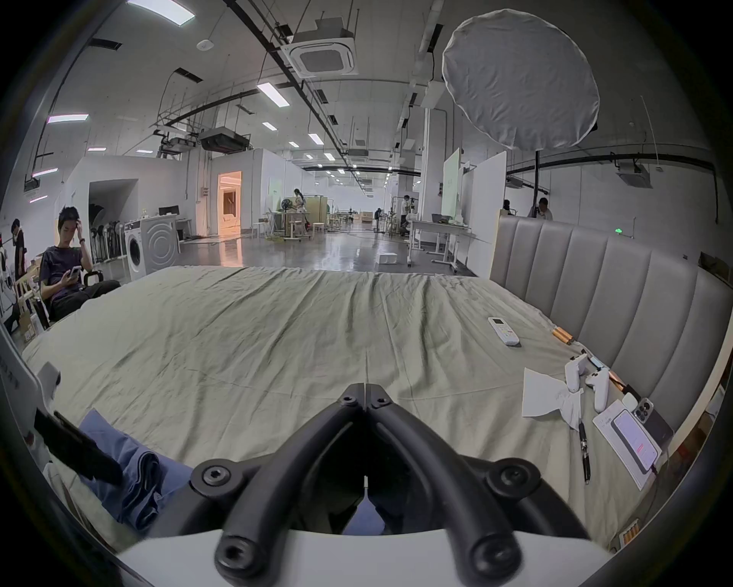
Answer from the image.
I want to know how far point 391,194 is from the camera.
About 6.86 m from the camera.
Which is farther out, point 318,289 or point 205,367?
point 318,289
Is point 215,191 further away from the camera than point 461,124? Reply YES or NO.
YES
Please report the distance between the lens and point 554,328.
Roughly 0.53 m from the viewpoint.
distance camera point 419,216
Looks like 5.69 m.
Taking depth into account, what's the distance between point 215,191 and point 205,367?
About 8.22 m apart.
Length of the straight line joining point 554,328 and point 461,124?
I'd say 6.80 m.
